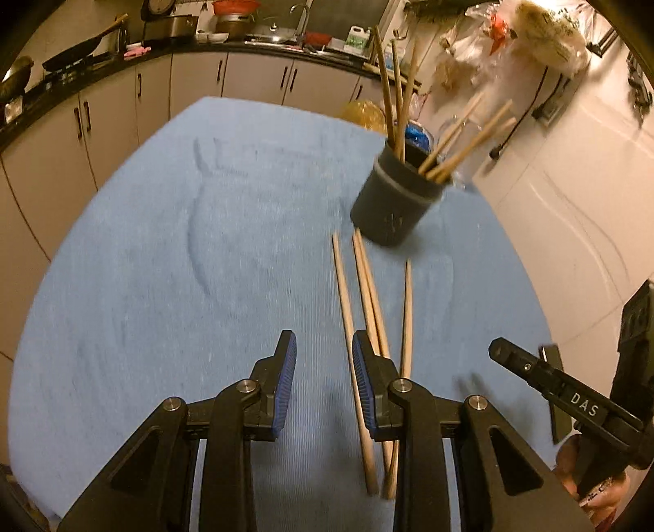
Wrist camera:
[request] distance from camera to point (186, 218)?
1: 220 mm
2: 119 mm
3: 64 mm
[reply] 1
[request] Give me the range from the camera to point (310, 197).
1: 1532 mm
2: 883 mm
3: 509 mm
4: 293 mm
[reply] 4
[request] Roughly how far is point (375, 315) from point (166, 203) in the actual scene?
1: 240 mm
2: 119 mm
3: 169 mm
[reply] 1
[request] Please verify whether the lens is less than 400 mm from point (472, 141).
1: No
2: Yes
[reply] 2
[request] Could you estimate how far point (375, 315) is from the camera?
1: 372 mm
2: 218 mm
3: 637 mm
[reply] 2
[request] Is point (406, 281) out past 500 mm from the camera?
1: Yes
2: No
[reply] 2
[request] Estimate depth: point (166, 203).
1: 130 mm
2: 223 mm
[reply] 2
[request] How far is point (466, 134) from where the picture was taken?
1: 126 mm
2: 728 mm
3: 226 mm
4: 406 mm
[reply] 4
